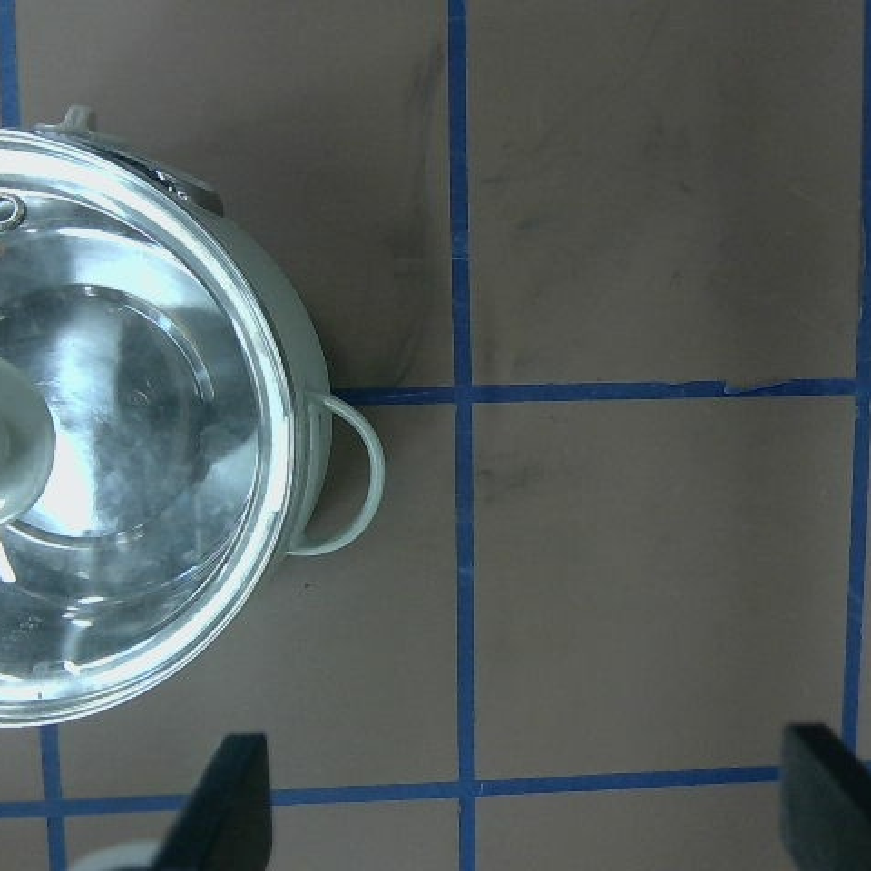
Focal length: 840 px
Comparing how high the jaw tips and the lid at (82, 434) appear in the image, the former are lower.
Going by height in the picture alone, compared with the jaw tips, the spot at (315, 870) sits lower.
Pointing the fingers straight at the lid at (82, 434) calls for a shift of 7.5 in left and 1.4 in up.
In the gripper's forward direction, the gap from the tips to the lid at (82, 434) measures 9.6 in.
